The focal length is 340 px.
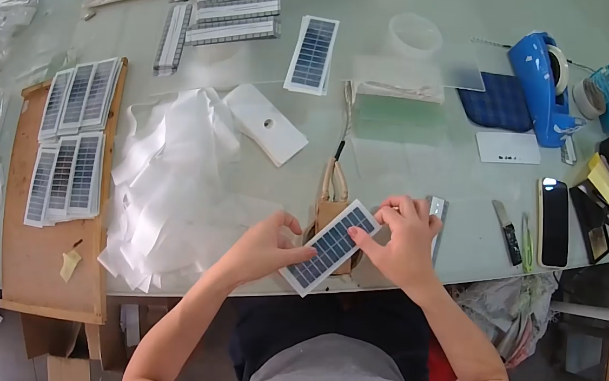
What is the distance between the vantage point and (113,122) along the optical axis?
20.37 inches

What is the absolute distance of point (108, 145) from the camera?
0.51 metres

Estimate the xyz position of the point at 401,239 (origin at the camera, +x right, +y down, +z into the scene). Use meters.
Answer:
(0.124, 0.060, 0.410)

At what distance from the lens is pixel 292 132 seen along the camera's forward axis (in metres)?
0.51

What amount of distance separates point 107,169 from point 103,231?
4.23 inches

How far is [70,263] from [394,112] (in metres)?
0.61

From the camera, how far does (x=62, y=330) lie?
3.017ft

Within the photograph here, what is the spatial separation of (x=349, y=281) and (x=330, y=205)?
117 mm

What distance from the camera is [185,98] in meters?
0.51

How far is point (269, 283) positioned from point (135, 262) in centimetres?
20.2

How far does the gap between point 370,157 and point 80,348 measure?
1.20 meters

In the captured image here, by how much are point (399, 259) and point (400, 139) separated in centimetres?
21.6

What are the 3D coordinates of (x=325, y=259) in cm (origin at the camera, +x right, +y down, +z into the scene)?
(2.9, 9.3, 44.5)

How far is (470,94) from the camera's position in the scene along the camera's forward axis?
55.3 centimetres

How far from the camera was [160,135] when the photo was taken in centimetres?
48.7

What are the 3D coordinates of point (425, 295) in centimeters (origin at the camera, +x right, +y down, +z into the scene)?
(15.5, 12.7, 38.7)

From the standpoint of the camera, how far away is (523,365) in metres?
1.17

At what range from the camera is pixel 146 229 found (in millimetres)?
443
